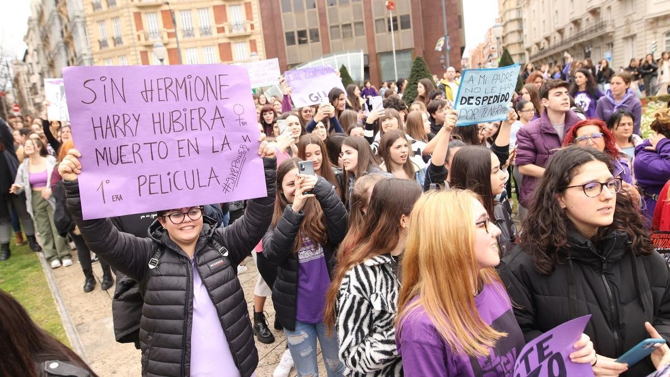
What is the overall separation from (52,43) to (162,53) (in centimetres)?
4987

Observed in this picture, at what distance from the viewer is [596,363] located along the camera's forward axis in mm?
1849

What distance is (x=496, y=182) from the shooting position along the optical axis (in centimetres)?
313

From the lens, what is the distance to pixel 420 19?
39.9m

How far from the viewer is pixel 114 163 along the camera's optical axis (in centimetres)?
237

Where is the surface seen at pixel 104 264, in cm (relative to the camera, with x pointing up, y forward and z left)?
(-103, 610, 314)

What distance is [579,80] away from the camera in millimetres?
8023

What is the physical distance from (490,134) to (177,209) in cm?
470

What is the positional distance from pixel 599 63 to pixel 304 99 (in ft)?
48.6

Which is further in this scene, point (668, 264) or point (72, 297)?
point (72, 297)

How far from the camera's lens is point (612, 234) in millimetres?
2025

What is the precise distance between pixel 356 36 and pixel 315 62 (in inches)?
729

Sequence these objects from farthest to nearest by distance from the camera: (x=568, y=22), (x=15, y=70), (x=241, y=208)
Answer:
(x=568, y=22) > (x=15, y=70) > (x=241, y=208)

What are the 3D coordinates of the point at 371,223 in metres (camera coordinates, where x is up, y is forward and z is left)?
(-0.18, 2.35, -0.19)

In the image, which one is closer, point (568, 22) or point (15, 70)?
point (15, 70)

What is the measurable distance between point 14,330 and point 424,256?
58.3 inches

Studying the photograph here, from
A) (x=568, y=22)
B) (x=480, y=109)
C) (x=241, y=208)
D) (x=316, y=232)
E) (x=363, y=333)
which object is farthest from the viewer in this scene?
(x=568, y=22)

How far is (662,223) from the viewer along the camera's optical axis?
303 cm

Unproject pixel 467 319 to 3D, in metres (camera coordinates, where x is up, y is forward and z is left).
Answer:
(-0.51, 1.76, -0.52)

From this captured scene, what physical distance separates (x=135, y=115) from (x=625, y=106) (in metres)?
6.71

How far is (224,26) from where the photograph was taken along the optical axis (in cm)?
4112

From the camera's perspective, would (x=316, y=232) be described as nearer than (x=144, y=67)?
No

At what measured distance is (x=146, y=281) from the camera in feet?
8.18
